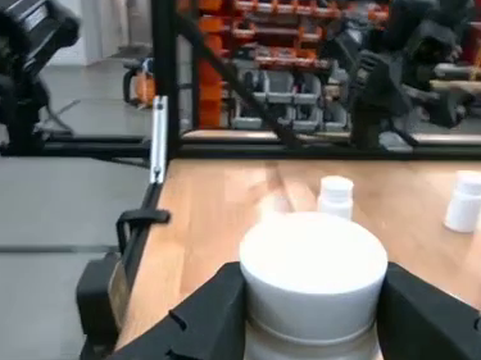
Which has less clearance from the photo's bottom edge, the bottle @ [335, 201] or the white cap @ [312, 258]?

the white cap

In OpenGL-style texture coordinates with v = 0 at the bottom of the image, which has the smaller v, the bottle @ [335, 201] or the white cap @ [312, 258]?

the white cap

